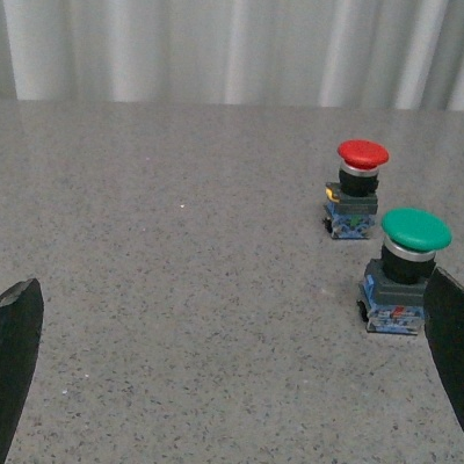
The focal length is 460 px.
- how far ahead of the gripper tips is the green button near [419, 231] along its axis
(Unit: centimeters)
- approximately 13.1 centimeters
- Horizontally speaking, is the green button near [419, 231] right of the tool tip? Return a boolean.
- true
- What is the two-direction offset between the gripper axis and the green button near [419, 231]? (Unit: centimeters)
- right 12.2 centimeters, down 7.6 centimeters
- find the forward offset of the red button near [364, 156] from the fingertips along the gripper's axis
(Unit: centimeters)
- approximately 23.1 centimeters
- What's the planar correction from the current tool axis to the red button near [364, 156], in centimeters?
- right 12.6 centimeters, down 7.8 centimeters
